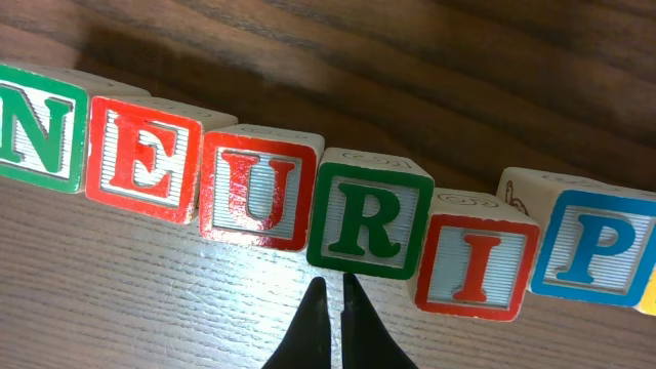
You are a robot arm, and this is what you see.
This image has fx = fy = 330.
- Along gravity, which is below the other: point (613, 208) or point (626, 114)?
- point (626, 114)
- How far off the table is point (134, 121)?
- 0.030 meters
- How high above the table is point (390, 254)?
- 0.031 meters
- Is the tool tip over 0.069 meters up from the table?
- no
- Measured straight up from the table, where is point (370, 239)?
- 0.031 meters
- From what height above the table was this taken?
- 0.114 meters
